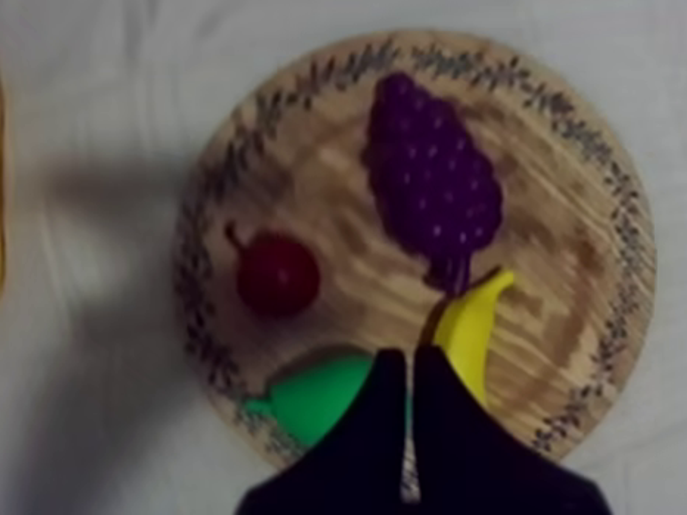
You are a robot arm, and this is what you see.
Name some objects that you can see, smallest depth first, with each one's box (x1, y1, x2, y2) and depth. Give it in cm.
green toy vegetable: [243, 353, 373, 447], 31.4 cm
red toy cherry: [226, 224, 320, 319], 31.8 cm
purple toy grape bunch: [364, 72, 503, 295], 32.0 cm
yellow toy banana: [433, 270, 515, 406], 34.1 cm
round wooden plate: [175, 31, 656, 466], 37.8 cm

